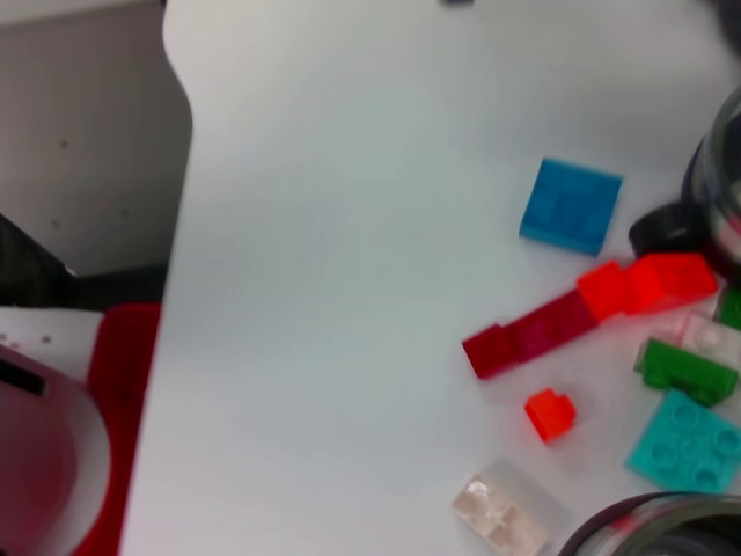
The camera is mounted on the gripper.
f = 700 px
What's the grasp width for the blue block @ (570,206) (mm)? around 31 millimeters
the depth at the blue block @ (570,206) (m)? around 0.279 meters
